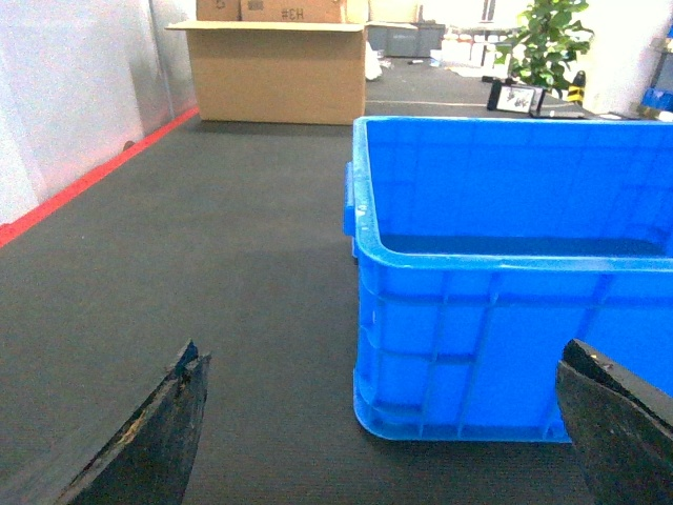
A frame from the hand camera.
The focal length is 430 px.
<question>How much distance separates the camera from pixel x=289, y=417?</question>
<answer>34.4 cm.</answer>
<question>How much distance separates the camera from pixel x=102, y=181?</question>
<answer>80.1 cm.</answer>
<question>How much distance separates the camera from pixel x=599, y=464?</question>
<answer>9.0 cm.</answer>
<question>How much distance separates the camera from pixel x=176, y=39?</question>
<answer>121.0 cm.</answer>
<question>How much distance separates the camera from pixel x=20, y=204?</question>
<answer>67.7 cm.</answer>
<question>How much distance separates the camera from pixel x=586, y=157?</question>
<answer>52.4 cm.</answer>
